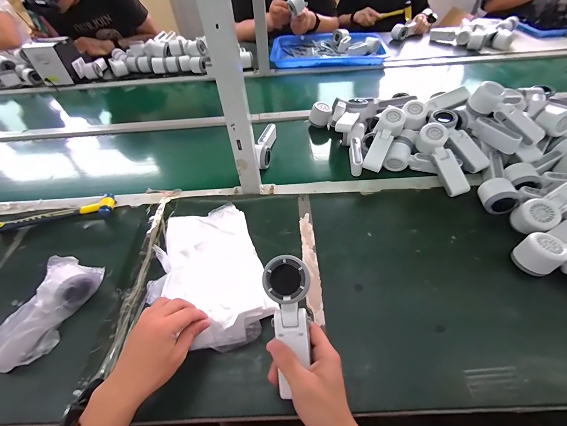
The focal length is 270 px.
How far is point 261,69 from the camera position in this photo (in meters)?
1.084

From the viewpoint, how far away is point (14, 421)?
1.221 ft

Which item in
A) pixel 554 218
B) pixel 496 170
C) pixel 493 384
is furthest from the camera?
pixel 496 170

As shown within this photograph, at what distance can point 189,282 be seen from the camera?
0.434m

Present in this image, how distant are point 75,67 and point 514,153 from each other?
4.917ft

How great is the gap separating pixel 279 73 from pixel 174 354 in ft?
3.556

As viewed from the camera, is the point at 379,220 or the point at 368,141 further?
the point at 368,141

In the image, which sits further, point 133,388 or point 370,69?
point 370,69

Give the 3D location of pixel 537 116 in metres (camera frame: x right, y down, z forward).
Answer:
(0.591, -0.225, 0.639)

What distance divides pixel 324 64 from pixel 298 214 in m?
0.797

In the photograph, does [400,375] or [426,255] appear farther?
[426,255]

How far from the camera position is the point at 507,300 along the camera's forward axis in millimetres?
426

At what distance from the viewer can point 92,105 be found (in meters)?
1.220

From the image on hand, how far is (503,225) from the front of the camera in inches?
21.44

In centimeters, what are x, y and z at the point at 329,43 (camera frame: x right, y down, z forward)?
(19.7, -73.2, 118.6)

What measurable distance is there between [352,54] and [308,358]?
1.169 metres

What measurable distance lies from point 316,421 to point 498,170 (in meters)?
0.602

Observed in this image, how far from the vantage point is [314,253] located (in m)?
0.521

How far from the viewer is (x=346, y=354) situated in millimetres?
416

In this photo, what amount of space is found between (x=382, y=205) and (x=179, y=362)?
0.469m

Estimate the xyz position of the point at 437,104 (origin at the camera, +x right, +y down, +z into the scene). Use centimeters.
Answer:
(37.3, -26.4, 66.6)

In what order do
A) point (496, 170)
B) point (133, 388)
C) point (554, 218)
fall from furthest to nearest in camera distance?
point (496, 170)
point (554, 218)
point (133, 388)

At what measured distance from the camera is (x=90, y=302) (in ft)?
1.586
